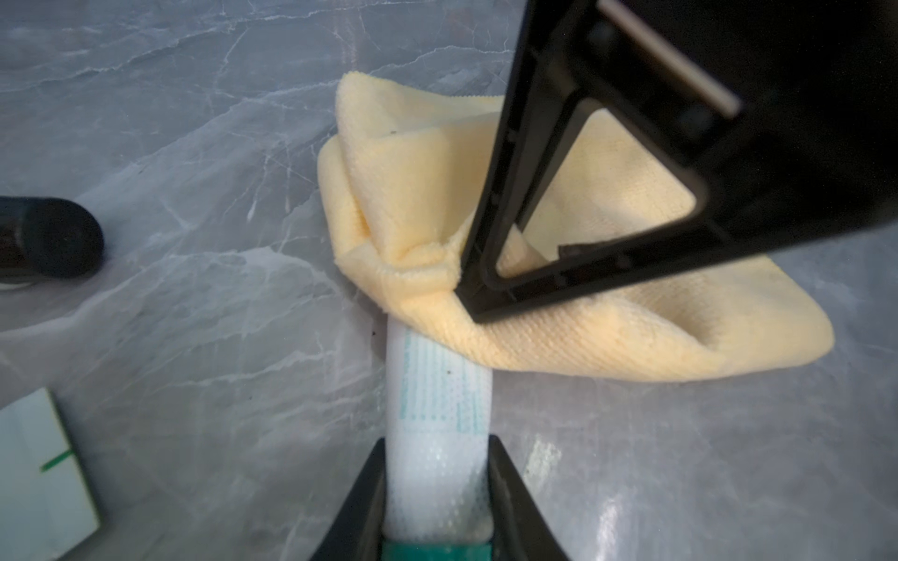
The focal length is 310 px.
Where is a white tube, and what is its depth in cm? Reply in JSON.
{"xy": [438, 386], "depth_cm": 9.2}
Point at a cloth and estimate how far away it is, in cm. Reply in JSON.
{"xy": [615, 337], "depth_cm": 8.3}
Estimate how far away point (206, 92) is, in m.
0.182
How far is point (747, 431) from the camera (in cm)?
11.7
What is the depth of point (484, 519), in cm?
8.0
